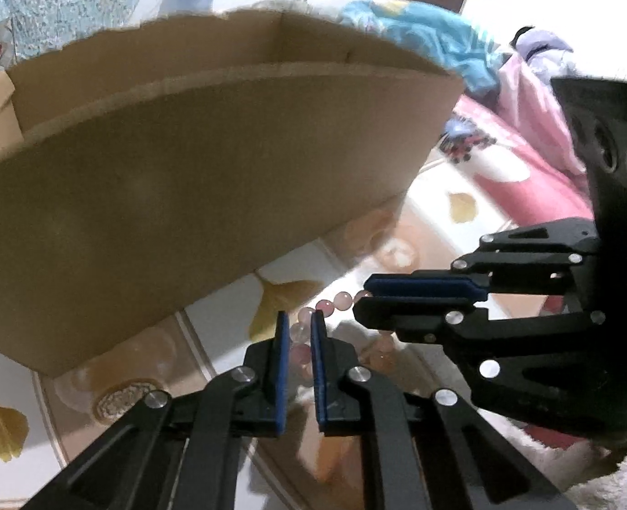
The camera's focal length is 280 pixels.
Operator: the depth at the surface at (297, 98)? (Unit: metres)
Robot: ~0.074 metres.
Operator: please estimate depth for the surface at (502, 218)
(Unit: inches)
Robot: ~9.5 inches.
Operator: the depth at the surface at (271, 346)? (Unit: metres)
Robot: ~0.094 metres.
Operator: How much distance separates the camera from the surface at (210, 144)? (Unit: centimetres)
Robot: ~6.8 centimetres.
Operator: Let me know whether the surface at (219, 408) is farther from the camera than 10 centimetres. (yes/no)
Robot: No.
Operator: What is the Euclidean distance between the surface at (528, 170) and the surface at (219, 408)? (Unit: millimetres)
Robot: ~435 millimetres.
